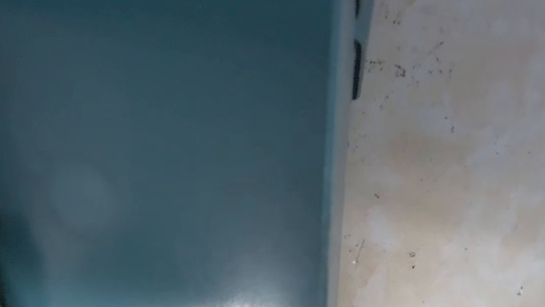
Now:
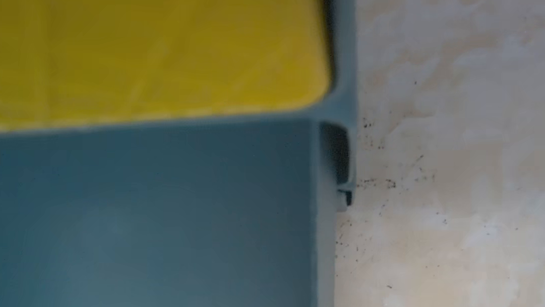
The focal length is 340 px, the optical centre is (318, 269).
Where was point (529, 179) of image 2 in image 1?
out of view
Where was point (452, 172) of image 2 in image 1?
[473, 71]
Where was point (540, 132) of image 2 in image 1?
out of view
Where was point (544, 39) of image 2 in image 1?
out of view
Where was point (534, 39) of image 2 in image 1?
out of view
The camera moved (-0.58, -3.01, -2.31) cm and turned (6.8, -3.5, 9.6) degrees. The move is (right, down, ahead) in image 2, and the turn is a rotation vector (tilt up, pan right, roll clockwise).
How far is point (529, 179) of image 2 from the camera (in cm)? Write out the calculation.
Same point in image 1: out of view, so can't triangulate
Estimated depth ≈ 18.7 cm
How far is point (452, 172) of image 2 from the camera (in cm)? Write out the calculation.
Same point in image 1: (473, 71)
Lens distortion: small, but non-square pixels can throw off triangulation
Estimated depth ≈ 19.2 cm
